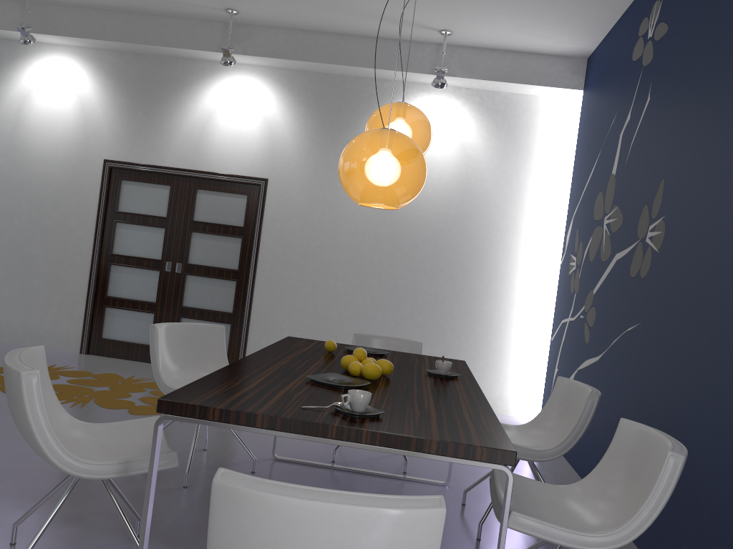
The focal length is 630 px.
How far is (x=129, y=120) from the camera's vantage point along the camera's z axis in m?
6.63

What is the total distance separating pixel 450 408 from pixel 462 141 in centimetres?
439

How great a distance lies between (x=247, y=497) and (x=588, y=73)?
560 cm

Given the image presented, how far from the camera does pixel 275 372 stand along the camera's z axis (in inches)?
106

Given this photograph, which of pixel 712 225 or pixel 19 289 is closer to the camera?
pixel 712 225

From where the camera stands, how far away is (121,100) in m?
6.64

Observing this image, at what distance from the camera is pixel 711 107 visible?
313 cm

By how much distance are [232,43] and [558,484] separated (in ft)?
16.2

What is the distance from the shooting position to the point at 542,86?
19.8ft

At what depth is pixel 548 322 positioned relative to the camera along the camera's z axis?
629cm

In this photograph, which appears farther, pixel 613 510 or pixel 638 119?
pixel 638 119

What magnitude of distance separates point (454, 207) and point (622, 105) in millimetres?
2062

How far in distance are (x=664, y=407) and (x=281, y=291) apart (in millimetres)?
4087

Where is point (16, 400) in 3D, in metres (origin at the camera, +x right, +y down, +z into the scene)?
(-1.17, 0.42, 2.12)

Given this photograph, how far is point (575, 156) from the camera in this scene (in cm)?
596

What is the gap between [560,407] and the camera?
3534 millimetres

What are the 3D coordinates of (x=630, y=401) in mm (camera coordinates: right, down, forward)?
(1541, 740, 3698)

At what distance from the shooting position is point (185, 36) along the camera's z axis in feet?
20.6

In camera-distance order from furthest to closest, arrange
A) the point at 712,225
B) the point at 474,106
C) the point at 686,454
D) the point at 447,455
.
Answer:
the point at 474,106
the point at 712,225
the point at 686,454
the point at 447,455

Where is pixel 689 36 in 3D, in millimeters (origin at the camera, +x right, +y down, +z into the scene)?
(1795, -1322, 3526)

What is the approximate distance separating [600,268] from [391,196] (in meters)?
2.77

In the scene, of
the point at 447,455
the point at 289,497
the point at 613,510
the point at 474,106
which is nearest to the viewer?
the point at 289,497

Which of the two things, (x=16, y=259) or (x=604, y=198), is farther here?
(x=16, y=259)
